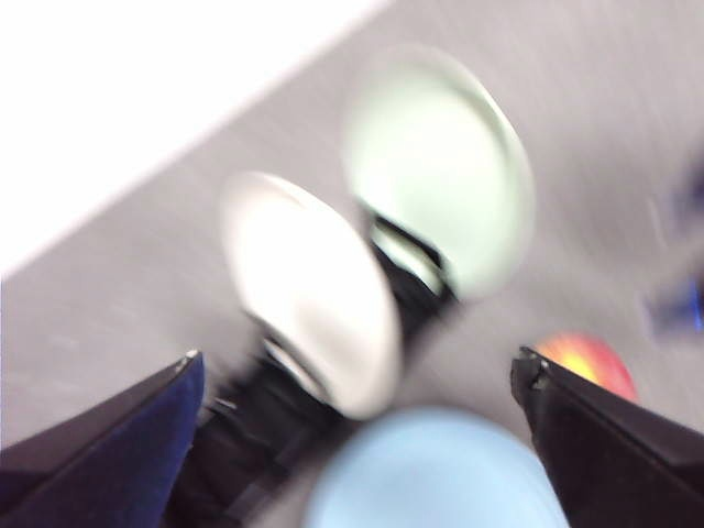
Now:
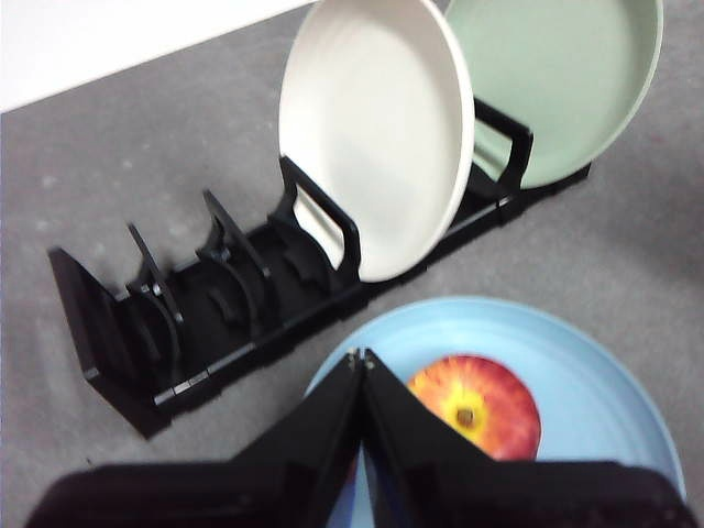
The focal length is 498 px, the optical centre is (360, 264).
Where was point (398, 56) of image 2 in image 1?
[327, 238]
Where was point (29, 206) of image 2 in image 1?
[60, 368]
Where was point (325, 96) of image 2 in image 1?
[279, 257]
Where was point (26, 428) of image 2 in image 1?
out of view
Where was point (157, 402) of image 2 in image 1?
out of view
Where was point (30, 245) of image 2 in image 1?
[70, 407]
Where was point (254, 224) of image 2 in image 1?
[246, 356]
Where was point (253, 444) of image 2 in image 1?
on the gripper
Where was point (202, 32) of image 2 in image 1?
[168, 157]
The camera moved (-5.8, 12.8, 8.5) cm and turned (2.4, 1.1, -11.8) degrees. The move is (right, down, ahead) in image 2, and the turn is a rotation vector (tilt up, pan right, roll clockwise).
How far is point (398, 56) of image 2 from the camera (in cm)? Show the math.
Same point in image 1: (327, 238)
Lens distortion: small
Corrected for the turn = (327, 238) rotated by (-2.4, -1.1, 11.8) degrees = (321, 252)
Shift in y = 252 − 56 = 196 px
Pixels from centre = 252 − 264 = -12 px
Depth = (focal length × move down − pixels from centre × move ahead) / shift = (498 × 12.8 − (-12) × 8.5) / 196 = (6374.4 − (-102)) / 196 = 6476.4 / 196 = 33.0 cm
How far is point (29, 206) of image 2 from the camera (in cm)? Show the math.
Same point in image 1: (60, 368)
Lens distortion: small
Corrected for the turn = (60, 368) rotated by (-2.4, -1.1, 11.8) degrees = (27, 325)
Shift in y = 325 − 206 = 119 px
Pixels from centre = 325 − 264 = 61 px
Depth = (focal length × move down − pixels from centre × move ahead) / shift = (498 × 12.8 − 61 × 8.5) / 119 = (6374.4 − 518.5) / 119 = 5855.9 / 119 = 49.2 cm
